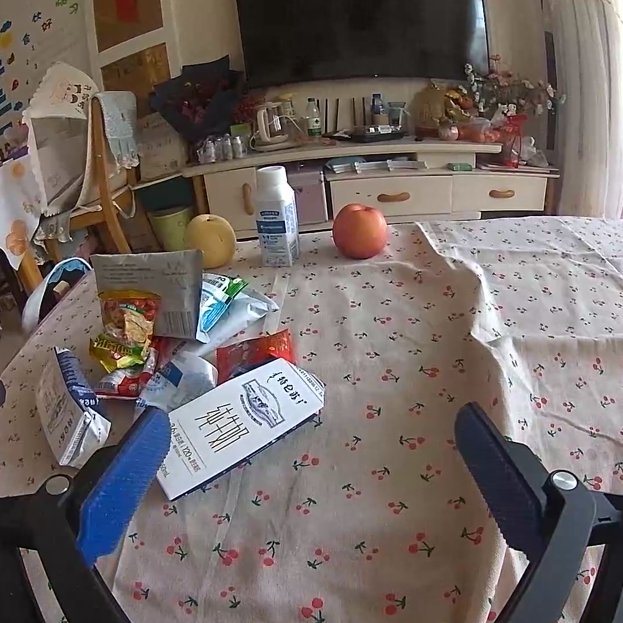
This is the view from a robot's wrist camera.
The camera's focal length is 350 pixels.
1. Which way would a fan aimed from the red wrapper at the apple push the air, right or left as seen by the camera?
right
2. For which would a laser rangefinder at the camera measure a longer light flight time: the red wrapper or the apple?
the apple
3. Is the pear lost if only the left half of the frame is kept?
no
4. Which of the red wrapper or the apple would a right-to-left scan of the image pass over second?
the red wrapper
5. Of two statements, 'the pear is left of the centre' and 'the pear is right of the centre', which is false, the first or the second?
the second
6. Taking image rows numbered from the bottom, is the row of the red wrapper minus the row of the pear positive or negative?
negative
